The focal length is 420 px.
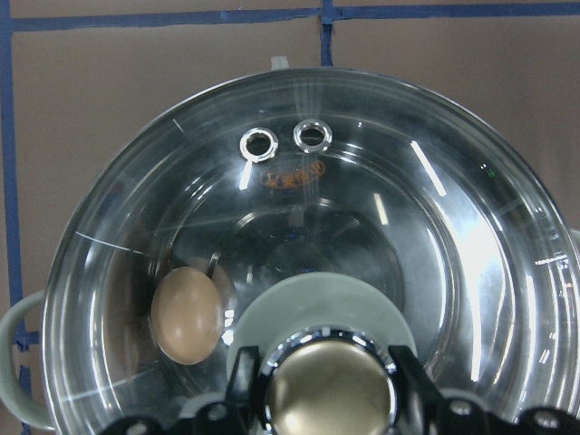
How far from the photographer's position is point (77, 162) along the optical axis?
31.3 centimetres

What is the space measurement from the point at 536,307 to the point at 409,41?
0.212m

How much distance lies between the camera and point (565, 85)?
321 mm

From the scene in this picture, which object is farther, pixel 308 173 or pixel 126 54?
pixel 126 54

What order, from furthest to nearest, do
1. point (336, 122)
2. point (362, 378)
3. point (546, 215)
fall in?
point (336, 122)
point (546, 215)
point (362, 378)

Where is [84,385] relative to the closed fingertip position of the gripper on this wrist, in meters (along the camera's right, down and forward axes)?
(-0.108, 0.019, 0.032)

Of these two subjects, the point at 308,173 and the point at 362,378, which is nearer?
the point at 362,378

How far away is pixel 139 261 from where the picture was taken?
21.9cm

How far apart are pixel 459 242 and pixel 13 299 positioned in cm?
32.0

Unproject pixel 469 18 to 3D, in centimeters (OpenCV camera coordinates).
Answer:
(13.3, -15.0, 31.8)

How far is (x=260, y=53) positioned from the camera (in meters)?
0.315

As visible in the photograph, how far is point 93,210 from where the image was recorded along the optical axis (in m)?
0.190

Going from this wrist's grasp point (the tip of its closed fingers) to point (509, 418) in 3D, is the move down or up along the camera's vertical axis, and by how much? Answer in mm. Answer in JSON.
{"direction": "down", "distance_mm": 38}

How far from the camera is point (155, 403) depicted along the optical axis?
0.220 m

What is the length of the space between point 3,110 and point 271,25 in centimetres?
21.1

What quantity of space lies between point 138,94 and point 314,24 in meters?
0.142

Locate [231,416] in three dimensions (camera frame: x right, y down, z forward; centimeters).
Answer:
(-1.7, 5.3, 10.9)

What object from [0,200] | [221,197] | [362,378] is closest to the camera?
[362,378]

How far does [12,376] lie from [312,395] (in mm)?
161

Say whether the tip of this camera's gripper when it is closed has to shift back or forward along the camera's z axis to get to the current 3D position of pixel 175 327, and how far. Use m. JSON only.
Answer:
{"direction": "forward", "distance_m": 0.078}

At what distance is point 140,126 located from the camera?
0.314 meters

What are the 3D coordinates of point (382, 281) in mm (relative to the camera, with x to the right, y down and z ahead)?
(59, 45, 283)

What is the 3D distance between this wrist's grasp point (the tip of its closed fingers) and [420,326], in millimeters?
133

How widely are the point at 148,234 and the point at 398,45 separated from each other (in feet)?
0.754

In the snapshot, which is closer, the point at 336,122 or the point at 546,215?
the point at 546,215

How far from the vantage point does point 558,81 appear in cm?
32.0

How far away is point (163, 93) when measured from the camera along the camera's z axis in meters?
0.314
